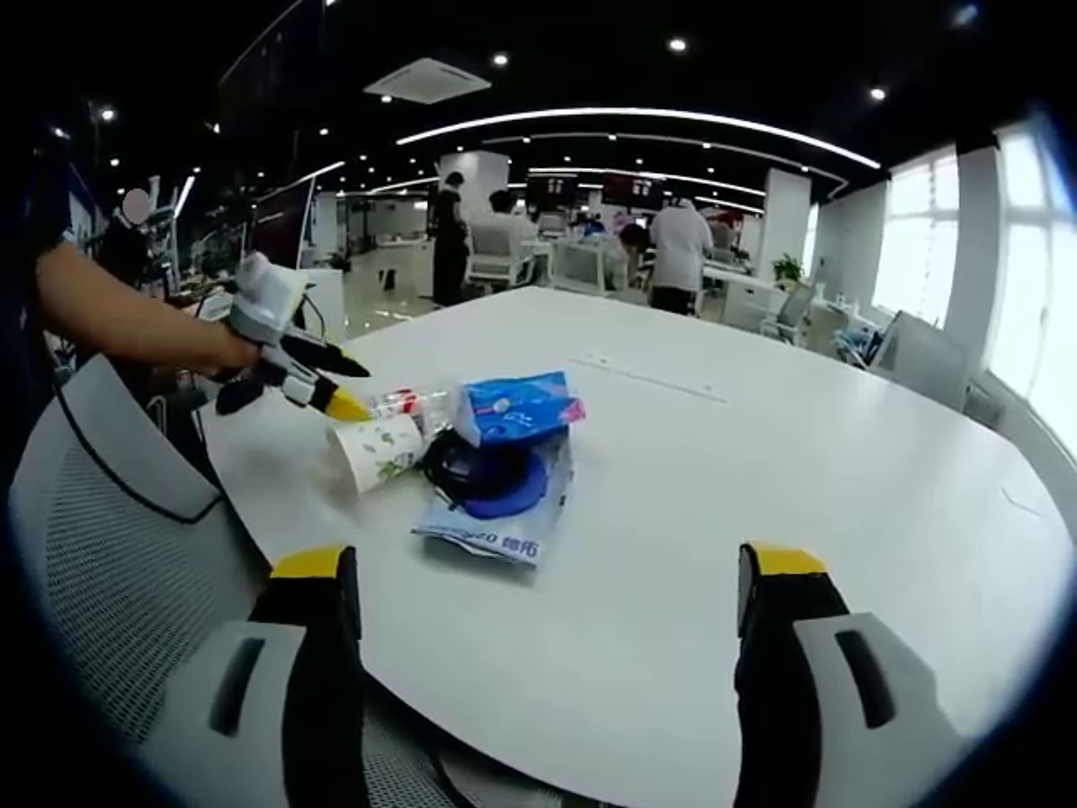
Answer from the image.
Along its longest axis, how long is the blue packet @ (502,411), in centimeters? Number only.
13.0
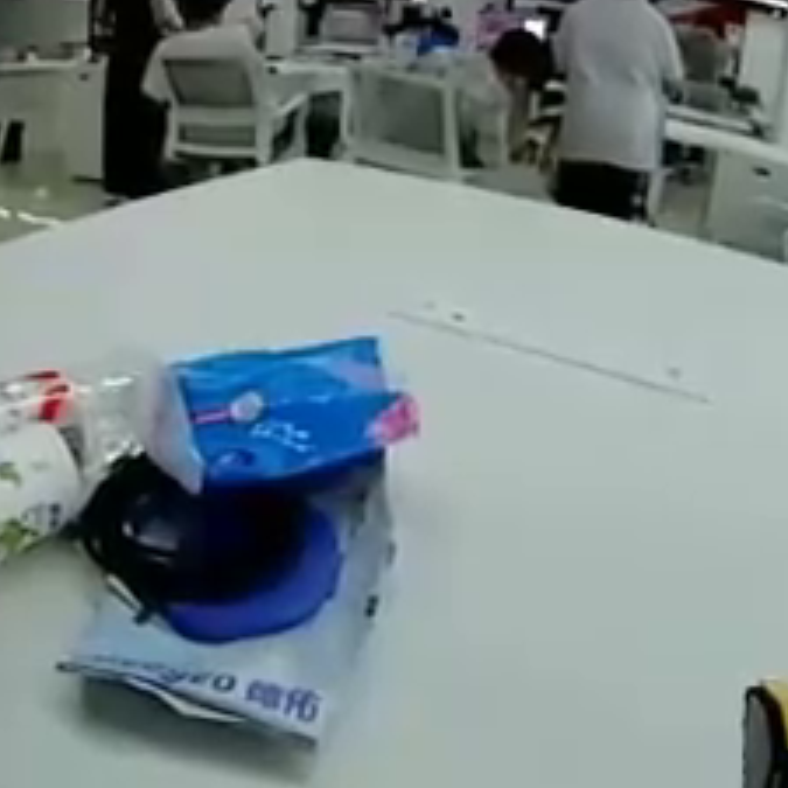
Along its longest axis, how long is the blue plastic packet, in centimeters? Number only.
13.4
